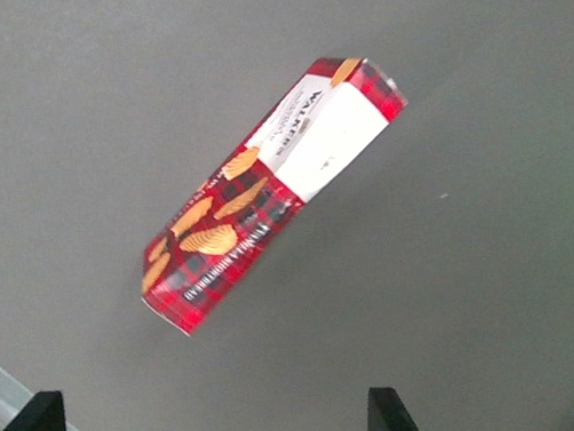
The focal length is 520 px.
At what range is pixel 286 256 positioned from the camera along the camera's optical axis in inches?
18.10

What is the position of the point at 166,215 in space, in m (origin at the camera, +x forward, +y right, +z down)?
(0.426, -0.101, 0.000)

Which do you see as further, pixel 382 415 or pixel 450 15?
pixel 450 15

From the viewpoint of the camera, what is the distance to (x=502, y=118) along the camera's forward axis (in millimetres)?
471

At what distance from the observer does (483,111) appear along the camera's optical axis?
0.465 meters

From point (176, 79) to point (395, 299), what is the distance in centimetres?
28.2

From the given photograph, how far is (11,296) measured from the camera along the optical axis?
0.414m

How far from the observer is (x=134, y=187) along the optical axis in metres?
0.414

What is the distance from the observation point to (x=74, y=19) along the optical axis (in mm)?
371

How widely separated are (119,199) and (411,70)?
0.264 m

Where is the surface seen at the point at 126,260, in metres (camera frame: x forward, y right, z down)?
(0.428, -0.136, 0.038)

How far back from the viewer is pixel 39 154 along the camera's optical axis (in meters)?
0.390

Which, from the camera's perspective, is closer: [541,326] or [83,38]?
[83,38]

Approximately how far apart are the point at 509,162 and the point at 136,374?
389 mm

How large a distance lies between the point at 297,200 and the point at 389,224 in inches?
6.57

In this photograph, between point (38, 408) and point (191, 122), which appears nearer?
point (38, 408)

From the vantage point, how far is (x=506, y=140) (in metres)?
0.478
